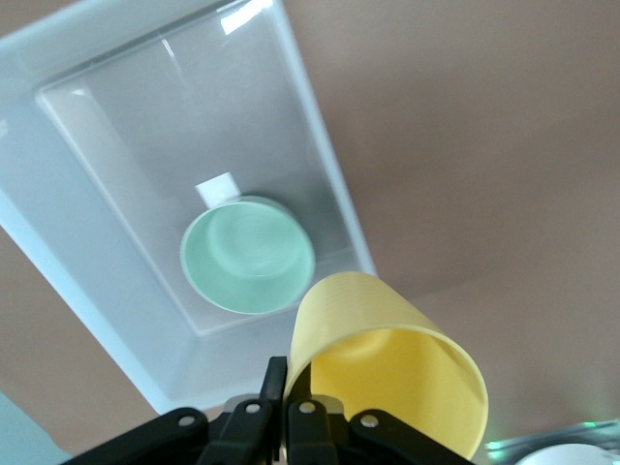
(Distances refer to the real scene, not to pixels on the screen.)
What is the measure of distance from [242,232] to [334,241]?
0.310ft

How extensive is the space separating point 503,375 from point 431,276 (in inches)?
7.55

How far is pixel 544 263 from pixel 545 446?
1.067 feet

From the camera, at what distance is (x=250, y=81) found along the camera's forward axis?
1.035 feet

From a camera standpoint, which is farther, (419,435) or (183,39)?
(183,39)

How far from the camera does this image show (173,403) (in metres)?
0.364

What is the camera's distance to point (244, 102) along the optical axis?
0.324m

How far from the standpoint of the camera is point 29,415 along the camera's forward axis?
1.675 ft

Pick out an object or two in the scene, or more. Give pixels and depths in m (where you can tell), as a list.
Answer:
- clear bin (98, 281)
- mint-green bowl (248, 256): 0.397 m
- yellow cup (387, 378): 0.201 m

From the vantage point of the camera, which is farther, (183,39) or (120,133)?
(120,133)

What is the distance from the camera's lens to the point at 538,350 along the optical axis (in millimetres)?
460

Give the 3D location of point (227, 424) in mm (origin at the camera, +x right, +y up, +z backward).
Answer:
(-25, -54, -107)

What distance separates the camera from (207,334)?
0.444 m

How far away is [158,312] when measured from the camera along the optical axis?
0.396 meters

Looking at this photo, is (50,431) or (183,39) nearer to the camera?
(183,39)

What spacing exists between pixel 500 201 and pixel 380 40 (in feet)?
0.630

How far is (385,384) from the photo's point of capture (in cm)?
19.9

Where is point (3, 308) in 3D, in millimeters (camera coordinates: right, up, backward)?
(-355, -82, -427)
